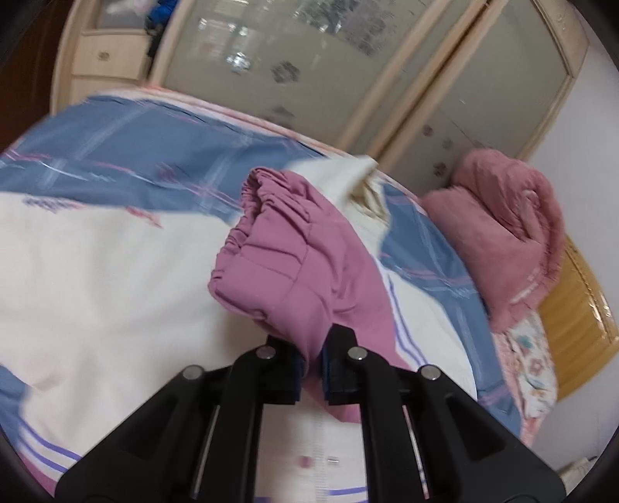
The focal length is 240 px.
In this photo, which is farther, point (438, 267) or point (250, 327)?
point (438, 267)

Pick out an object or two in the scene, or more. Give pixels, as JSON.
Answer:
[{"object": "pink sleeve cuff", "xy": [279, 266]}]

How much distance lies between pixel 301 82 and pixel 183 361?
0.858 meters

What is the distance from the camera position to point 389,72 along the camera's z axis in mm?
664

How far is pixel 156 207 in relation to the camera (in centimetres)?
24.9

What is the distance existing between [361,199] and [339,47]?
0.587 meters

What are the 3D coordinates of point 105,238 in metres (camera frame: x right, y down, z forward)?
(-0.197, -0.007, 0.166)

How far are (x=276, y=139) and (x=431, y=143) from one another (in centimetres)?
72.0

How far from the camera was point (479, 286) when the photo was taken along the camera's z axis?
60.7 centimetres

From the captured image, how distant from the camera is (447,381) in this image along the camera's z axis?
0.061m

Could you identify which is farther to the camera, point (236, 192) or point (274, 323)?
point (236, 192)

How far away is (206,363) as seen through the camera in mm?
181

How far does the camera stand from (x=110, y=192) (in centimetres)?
22.0

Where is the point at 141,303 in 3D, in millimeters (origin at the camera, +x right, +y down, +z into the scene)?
(-151, 51, 169)

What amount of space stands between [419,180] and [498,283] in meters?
0.661

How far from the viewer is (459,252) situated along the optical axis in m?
0.698

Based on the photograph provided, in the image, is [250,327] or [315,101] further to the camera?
[315,101]

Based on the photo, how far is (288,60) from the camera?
2.058 ft
